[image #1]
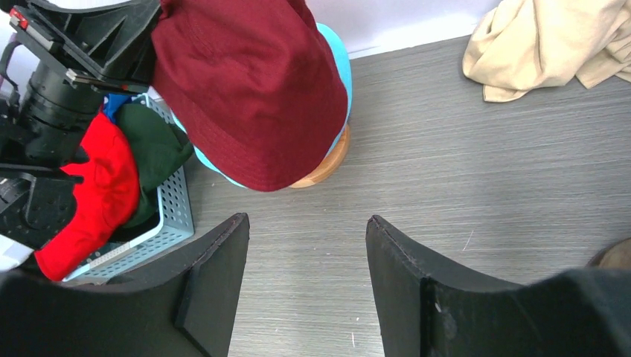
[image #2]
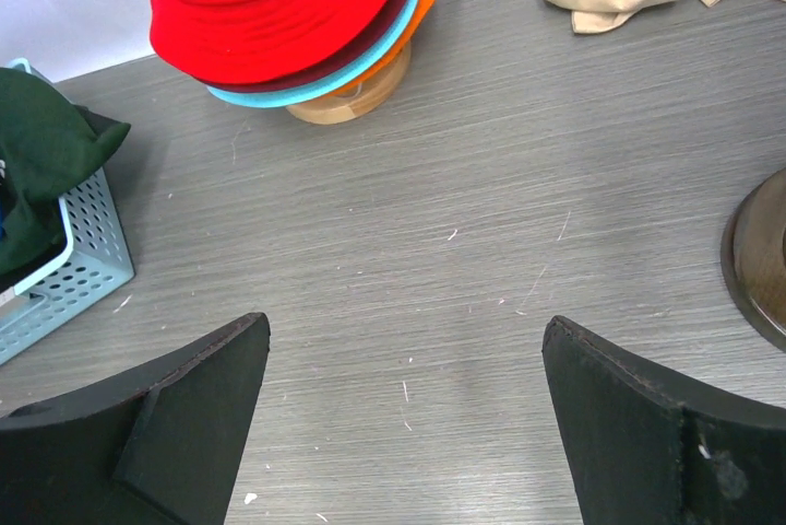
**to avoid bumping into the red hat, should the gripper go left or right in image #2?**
right

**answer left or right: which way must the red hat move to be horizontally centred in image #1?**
right

